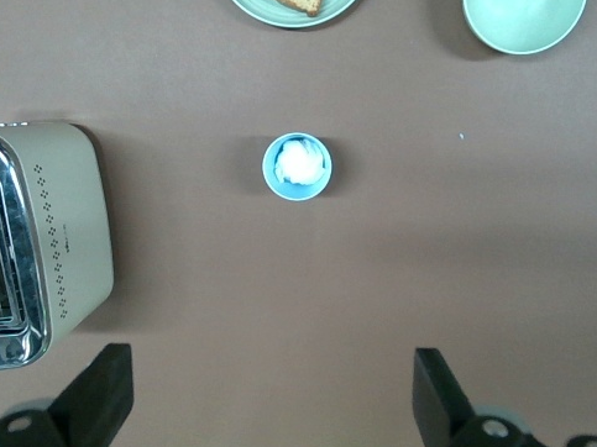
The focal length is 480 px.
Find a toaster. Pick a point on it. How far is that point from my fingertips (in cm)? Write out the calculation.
Where the fingertips would meet: at (274, 374), depth ~ 16.4 cm
Toaster: at (12, 188), depth ~ 45.9 cm
Forward = object depth - fingertip depth = 45.9 - 16.4 = 29.5 cm
Right of the fingertips ~ -27.1 cm
Down from the fingertips ~ -6.7 cm
Distance = sqrt(forward**2 + right**2 + down**2) = sqrt(29.5**2 + (-27.1)**2 + (-6.7)**2) = 40.6 cm
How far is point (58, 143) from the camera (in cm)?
54.6
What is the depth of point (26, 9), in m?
0.601
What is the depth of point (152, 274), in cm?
66.0
